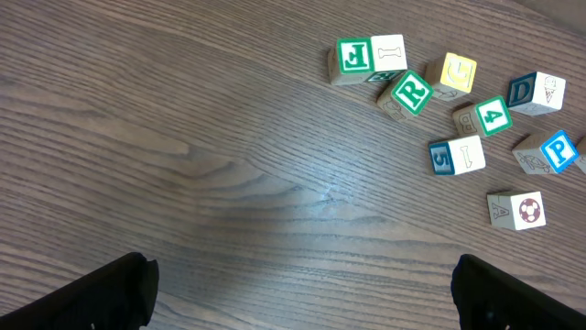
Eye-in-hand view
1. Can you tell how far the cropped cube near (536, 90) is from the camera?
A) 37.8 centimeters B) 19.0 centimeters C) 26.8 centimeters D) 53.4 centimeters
C
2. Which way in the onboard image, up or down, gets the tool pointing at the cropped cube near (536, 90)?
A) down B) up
B
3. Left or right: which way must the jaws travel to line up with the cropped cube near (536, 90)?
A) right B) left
A
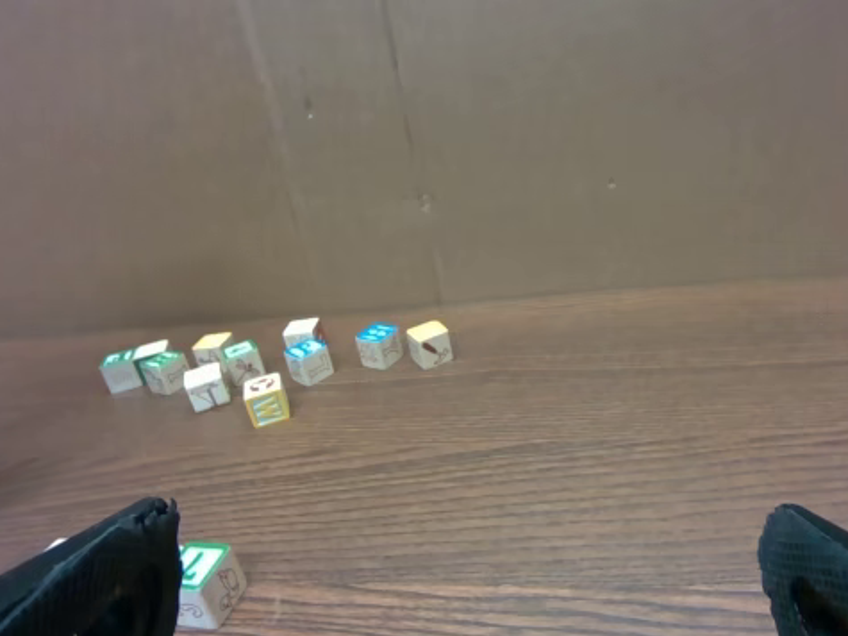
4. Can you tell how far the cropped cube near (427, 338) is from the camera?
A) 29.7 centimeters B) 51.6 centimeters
B
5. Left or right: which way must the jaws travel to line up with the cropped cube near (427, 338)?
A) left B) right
A
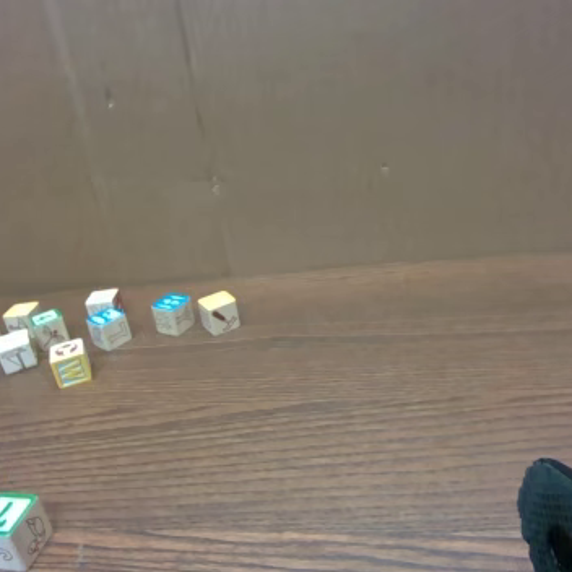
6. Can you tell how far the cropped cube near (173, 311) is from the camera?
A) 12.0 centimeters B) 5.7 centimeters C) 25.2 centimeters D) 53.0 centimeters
D
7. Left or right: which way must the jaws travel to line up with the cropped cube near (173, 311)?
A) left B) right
A
